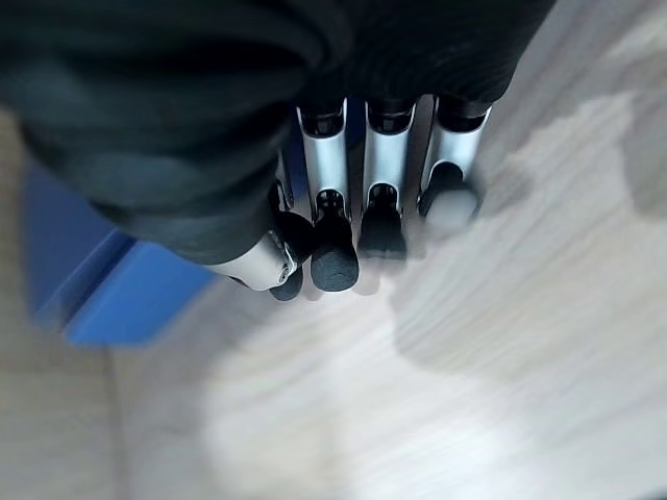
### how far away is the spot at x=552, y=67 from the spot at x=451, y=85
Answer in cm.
7.0 centimeters

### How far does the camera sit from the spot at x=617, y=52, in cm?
11.1 centimeters

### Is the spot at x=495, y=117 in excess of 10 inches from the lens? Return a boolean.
False

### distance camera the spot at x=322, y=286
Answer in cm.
12.5 centimeters

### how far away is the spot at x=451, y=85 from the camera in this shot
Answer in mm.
84 millimeters

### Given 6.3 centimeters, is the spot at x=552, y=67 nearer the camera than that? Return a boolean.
False

